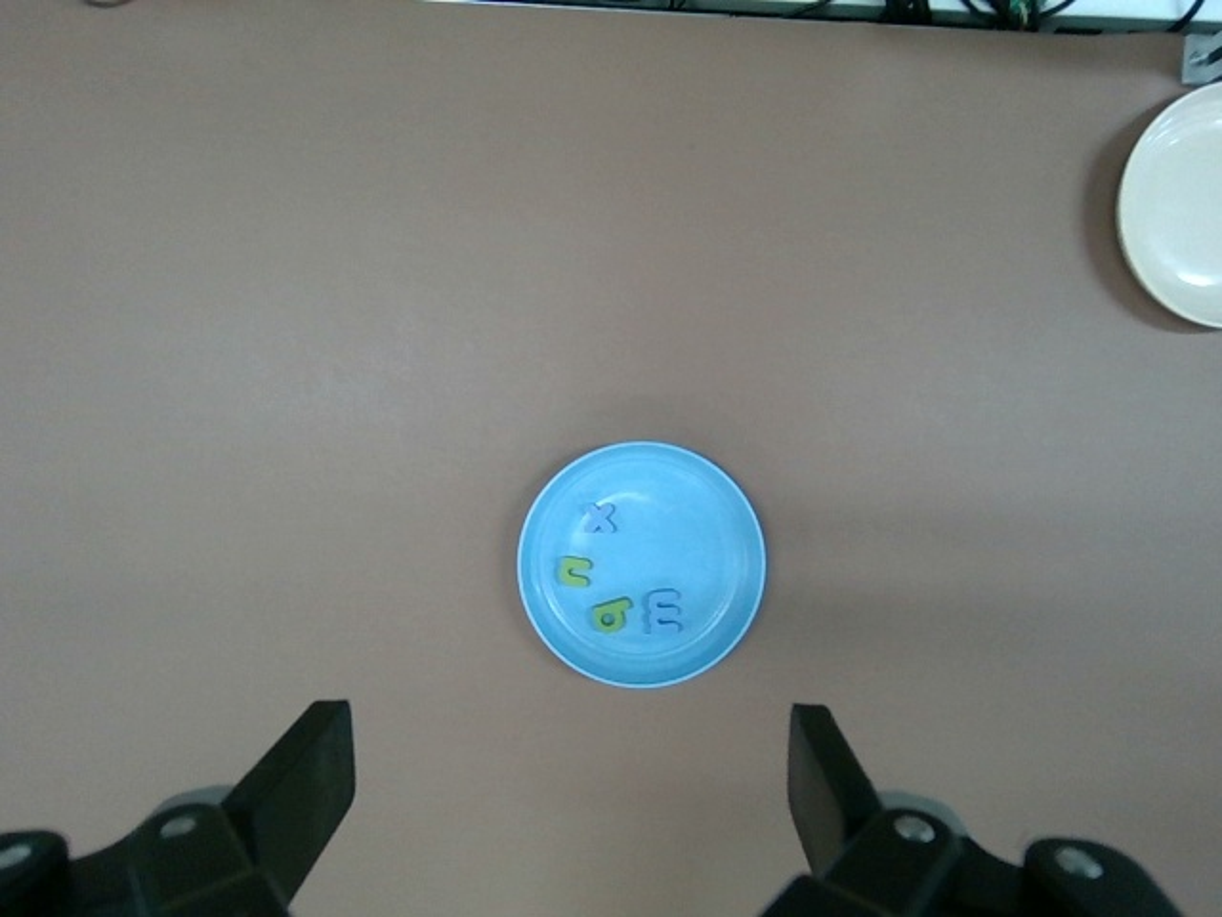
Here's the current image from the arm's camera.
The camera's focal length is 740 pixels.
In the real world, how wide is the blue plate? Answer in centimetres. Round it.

20 cm

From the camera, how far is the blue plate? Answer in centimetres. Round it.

62 cm

